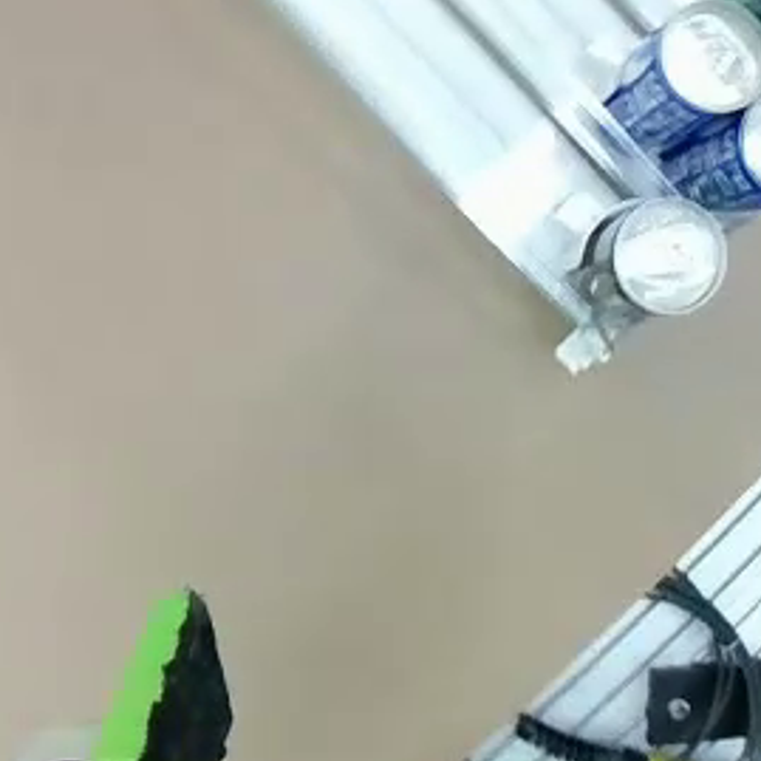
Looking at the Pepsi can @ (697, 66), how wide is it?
0.046 m
